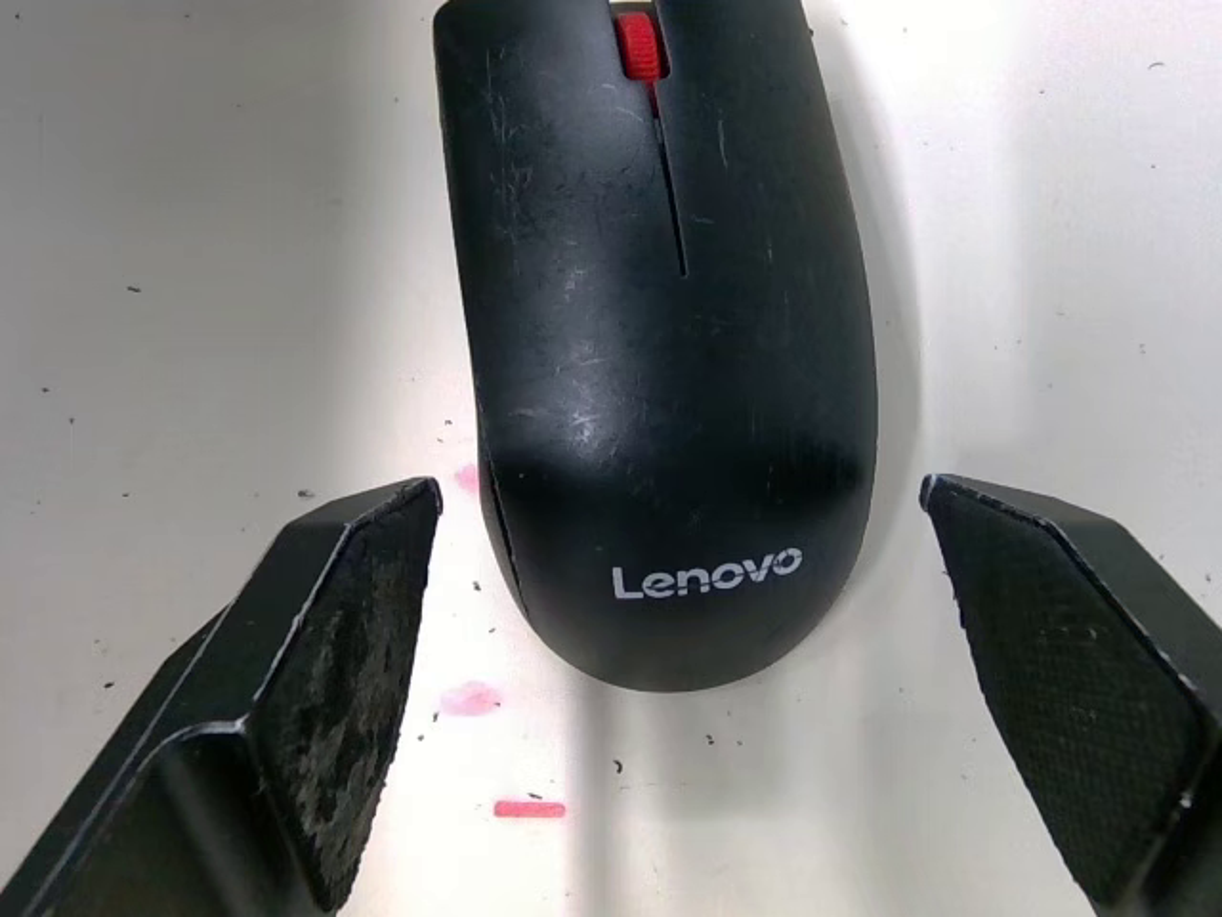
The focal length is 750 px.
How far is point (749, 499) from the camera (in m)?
0.10
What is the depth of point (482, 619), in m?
0.13
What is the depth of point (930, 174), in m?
0.14
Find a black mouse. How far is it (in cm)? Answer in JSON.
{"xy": [659, 247], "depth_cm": 10.6}
